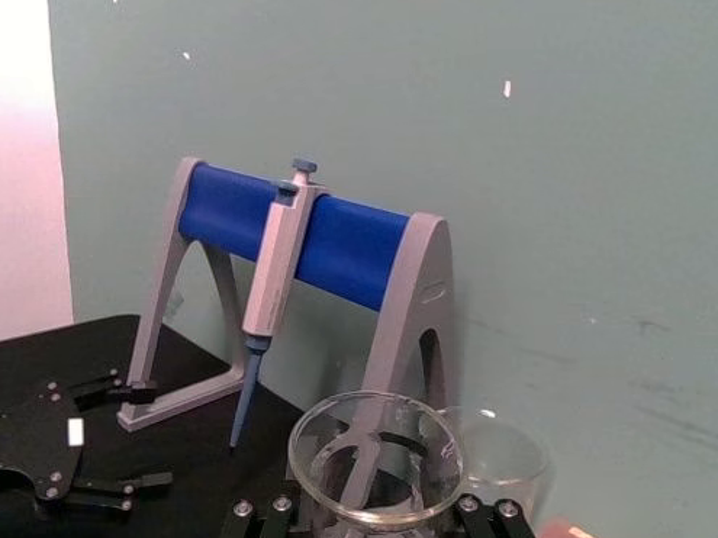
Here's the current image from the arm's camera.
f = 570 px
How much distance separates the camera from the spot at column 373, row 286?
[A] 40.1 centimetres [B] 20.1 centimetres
A
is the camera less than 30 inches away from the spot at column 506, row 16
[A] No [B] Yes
B
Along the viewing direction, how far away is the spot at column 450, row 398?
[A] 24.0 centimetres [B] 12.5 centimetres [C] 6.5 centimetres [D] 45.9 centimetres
D
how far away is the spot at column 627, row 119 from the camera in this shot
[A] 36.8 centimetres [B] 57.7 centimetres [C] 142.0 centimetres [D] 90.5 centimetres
A
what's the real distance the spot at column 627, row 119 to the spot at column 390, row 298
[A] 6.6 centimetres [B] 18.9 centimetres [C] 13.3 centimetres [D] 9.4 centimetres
B
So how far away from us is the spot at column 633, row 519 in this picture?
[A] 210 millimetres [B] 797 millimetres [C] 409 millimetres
C
